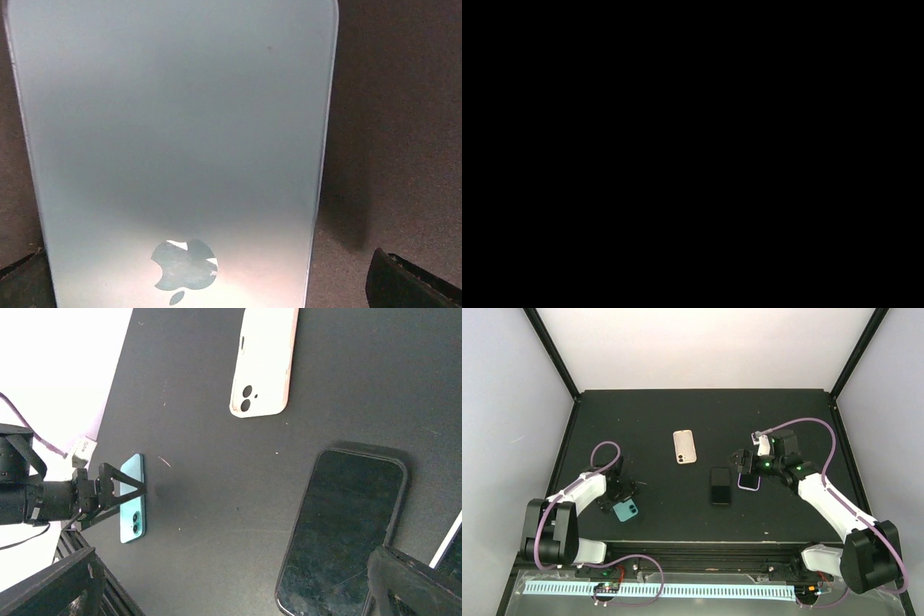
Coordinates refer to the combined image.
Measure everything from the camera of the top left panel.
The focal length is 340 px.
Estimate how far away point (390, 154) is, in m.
0.094
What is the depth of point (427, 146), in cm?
9.4
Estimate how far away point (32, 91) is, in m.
0.074
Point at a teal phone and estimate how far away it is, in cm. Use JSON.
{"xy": [176, 162], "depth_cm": 8.2}
